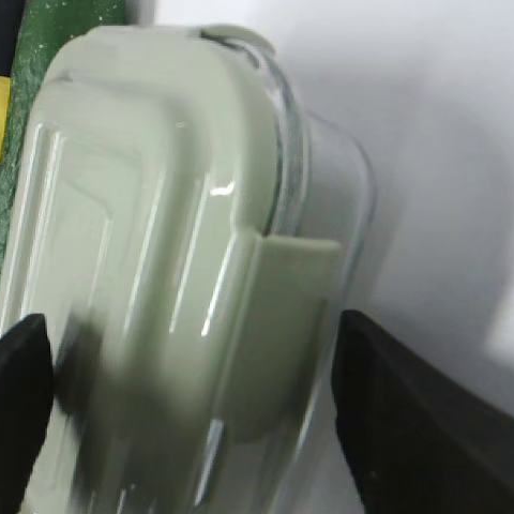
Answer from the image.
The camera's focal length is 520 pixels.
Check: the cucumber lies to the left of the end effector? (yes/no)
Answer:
Yes.
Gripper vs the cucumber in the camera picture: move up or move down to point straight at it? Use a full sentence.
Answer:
In the wrist camera frame, the gripper points at the cucumber by going up.
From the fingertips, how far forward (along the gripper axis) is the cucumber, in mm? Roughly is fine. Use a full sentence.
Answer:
Ignoring sideways offset, the cucumber is ahead of the fingertips along the gripper's axis by 131 millimetres.
